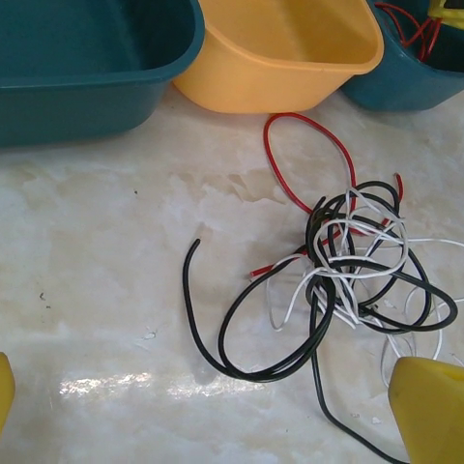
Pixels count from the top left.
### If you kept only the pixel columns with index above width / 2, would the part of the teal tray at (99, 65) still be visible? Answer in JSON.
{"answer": "no"}

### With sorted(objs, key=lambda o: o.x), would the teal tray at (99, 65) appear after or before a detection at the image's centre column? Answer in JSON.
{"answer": "before"}

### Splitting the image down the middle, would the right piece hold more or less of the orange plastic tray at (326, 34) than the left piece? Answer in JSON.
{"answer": "more"}

